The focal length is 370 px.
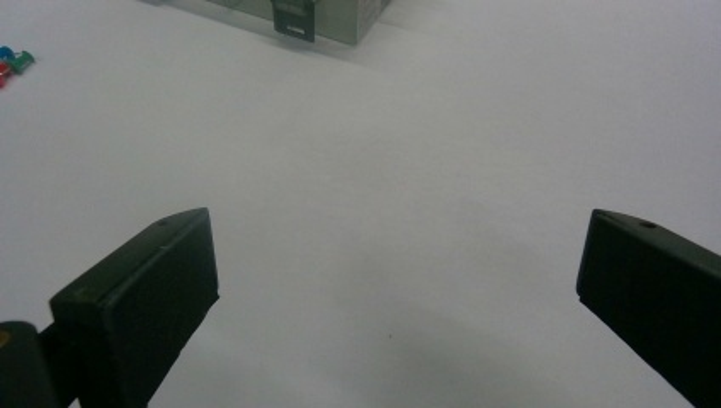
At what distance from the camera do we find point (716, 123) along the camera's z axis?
0.206 metres

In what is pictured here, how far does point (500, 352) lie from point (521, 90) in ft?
0.492

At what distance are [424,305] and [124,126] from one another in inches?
7.11

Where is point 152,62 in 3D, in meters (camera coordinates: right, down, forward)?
(-0.127, -0.088, 0.225)

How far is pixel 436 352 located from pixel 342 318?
38mm

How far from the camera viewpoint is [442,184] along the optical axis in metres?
0.180

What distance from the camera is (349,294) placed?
15.1 centimetres

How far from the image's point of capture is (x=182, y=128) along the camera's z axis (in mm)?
198

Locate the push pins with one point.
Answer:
[11, 62]

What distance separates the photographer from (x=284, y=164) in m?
0.186

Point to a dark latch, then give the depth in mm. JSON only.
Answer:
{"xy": [293, 19], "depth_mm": 219}

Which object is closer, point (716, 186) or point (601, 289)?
point (601, 289)

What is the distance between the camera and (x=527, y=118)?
0.204 m

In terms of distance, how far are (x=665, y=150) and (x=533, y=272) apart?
0.112m

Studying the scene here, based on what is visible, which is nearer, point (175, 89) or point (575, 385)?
point (575, 385)

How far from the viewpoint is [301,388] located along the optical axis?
0.133 meters

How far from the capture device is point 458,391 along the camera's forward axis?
0.133m

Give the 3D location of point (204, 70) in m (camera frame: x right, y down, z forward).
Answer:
(-0.093, -0.081, 0.221)

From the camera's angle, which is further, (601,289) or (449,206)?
(449,206)
